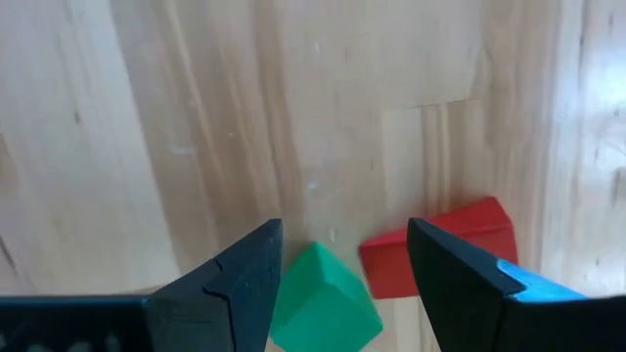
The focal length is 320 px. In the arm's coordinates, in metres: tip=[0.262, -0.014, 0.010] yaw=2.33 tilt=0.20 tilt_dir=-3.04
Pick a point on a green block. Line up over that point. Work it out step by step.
Green block: pixel (323, 299)
Where the gripper would land: (336, 208)
Gap right in the picture ≈ -0.009 m
Gap up in the picture ≈ -0.023 m
Picture right, in the arm's axes = (cos(yaw), sin(yaw)) = (cos(2.33), sin(2.33)) = (-0.688, 0.725)
Picture up, in the arm's axes = (-sin(yaw), cos(yaw)) = (-0.725, -0.688)
Move = gap right * picture right + gap up * picture up = -0.009 * (-0.688, 0.725) + (-0.023) * (-0.725, -0.688) = (0.023, 0.009) m
New position = tip + move = (0.262, -0.014) + (0.023, 0.009) = (0.285, -0.005) m
Distance to move = sqrt(0.023^2 + 0.009^2) = 0.025 m
Lined up before the move (within 0.02 m)? 0.025 >= 0.02, so no
